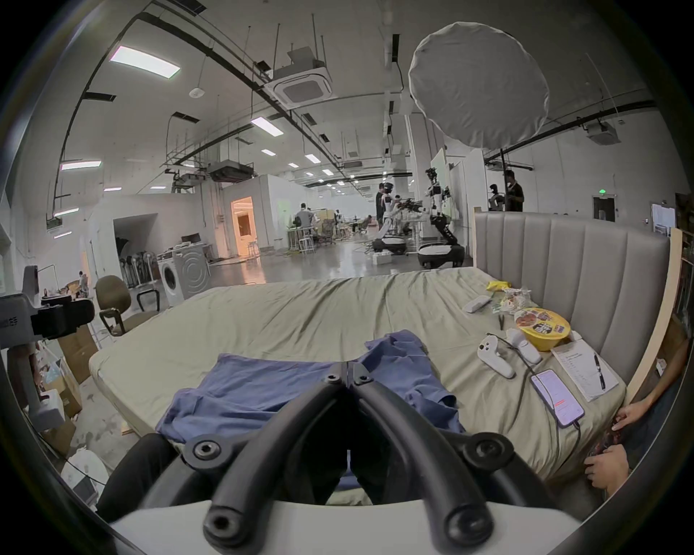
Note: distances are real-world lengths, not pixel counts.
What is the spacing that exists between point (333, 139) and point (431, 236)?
18.029ft

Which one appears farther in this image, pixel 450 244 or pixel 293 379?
pixel 450 244

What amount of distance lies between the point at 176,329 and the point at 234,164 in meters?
7.084

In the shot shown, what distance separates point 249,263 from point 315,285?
5.301m

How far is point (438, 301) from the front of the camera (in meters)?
0.773

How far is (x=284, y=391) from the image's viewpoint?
15.61 inches

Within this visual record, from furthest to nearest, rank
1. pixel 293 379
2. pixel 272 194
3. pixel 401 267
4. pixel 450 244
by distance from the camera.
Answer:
1. pixel 272 194
2. pixel 401 267
3. pixel 450 244
4. pixel 293 379

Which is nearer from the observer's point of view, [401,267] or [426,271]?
[426,271]

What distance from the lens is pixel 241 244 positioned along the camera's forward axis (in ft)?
23.044

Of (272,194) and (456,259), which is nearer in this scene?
(456,259)

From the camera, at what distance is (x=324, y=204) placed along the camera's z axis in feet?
24.115

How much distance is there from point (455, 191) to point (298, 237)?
15.575 feet

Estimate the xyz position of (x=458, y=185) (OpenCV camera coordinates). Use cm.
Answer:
(211.1, -174.3, 326.2)

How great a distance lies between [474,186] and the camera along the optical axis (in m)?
2.504

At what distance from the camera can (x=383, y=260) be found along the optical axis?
142.92 inches

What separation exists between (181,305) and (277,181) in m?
7.099

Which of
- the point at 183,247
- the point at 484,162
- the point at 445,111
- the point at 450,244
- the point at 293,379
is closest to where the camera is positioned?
the point at 293,379

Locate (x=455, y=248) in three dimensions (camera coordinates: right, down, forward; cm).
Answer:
(155.8, -42.6, 267.0)

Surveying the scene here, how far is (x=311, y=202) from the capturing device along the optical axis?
287.92 inches

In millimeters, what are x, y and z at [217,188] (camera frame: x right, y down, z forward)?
(-5062, -3456, 6454)

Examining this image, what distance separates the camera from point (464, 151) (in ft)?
16.843

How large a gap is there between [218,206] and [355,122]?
19.909 ft

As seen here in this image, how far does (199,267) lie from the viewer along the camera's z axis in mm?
2468
